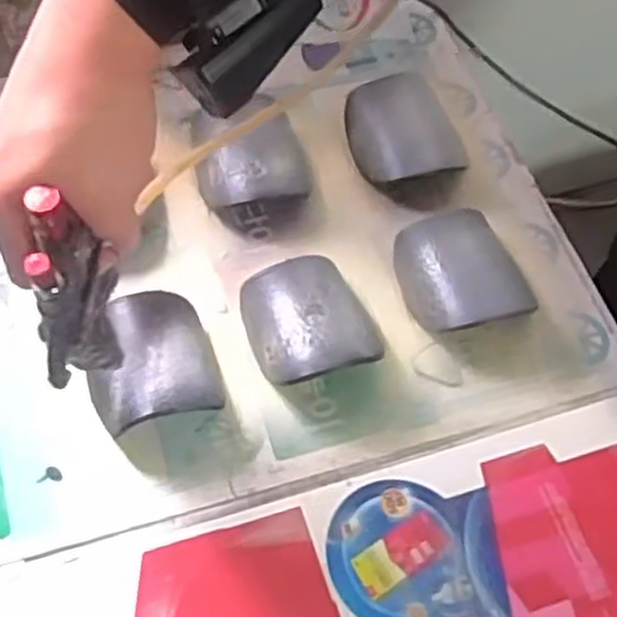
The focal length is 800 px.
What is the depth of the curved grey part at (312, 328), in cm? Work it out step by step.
Edges: (251, 348), (369, 313)
Actual span ≈ 8.4 cm
Apparent span = √((369 − 251)² + (348 − 313)²) = 123 px
Depth = focal length × actual span / apparent span = 800 × 8.4 / 123 = 54.6 cm
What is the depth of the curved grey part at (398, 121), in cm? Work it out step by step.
Edges: (349, 148), (454, 126)
Actual span ≈ 8.3 cm
Apparent span = √((454 − 349)² + (148 − 126)²) = 107 px
Depth = focal length × actual span / apparent span = 800 × 8.3 / 107 = 62.1 cm
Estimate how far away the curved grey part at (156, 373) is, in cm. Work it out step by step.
Edges: (131, 294), (164, 416)
Actual span ≈ 8.3 cm
Apparent span = √((164 − 131)² + (416 − 294)²) = 126 px
Depth = focal length × actual span / apparent span = 800 × 8.3 / 126 = 52.7 cm
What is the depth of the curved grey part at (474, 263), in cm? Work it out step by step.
Edges: (404, 301), (518, 265)
Actual span ≈ 8.4 cm
Apparent span = √((518 − 404)² + (301 − 265)²) = 120 px
Depth = focal length × actual span / apparent span = 800 × 8.4 / 120 = 56.0 cm
